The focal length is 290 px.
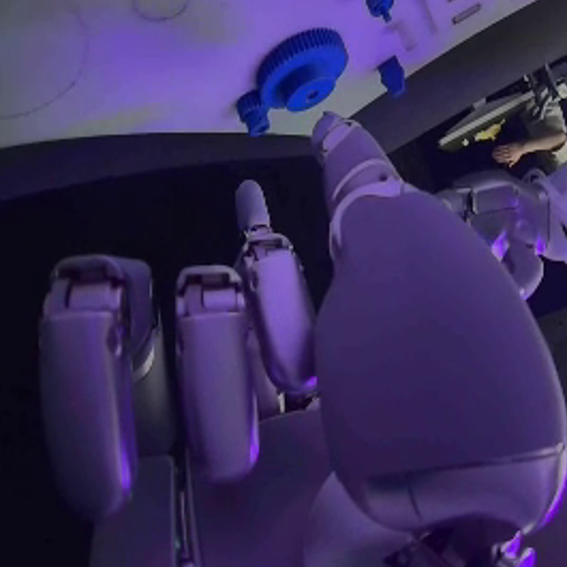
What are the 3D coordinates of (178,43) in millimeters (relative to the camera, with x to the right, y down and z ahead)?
(-52, -86, 111)

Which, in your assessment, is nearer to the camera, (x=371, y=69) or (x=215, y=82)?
(x=215, y=82)

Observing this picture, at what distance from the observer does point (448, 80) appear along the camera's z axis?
1.005ft

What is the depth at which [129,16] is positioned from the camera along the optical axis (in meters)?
0.084

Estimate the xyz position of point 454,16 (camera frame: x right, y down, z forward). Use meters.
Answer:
(0.118, -0.152, 0.143)

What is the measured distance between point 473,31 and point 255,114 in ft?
0.669

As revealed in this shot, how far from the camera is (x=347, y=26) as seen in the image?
14.4cm

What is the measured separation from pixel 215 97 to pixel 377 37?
0.387ft

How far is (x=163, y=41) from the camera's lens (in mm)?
105

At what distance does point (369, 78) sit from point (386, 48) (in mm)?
42

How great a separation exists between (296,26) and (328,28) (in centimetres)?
2.4

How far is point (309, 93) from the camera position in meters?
0.170

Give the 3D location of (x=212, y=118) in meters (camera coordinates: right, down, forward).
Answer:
(-0.053, -0.092, 0.191)

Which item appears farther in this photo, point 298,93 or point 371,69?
point 371,69

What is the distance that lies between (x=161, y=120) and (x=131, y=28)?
73 mm

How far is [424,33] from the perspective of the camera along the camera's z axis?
17.1 cm

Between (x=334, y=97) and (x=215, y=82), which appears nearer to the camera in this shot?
(x=215, y=82)

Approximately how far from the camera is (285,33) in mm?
133

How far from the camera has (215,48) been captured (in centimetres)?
12.4

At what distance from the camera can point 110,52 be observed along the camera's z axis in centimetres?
9.5

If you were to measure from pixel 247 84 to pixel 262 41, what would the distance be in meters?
0.036
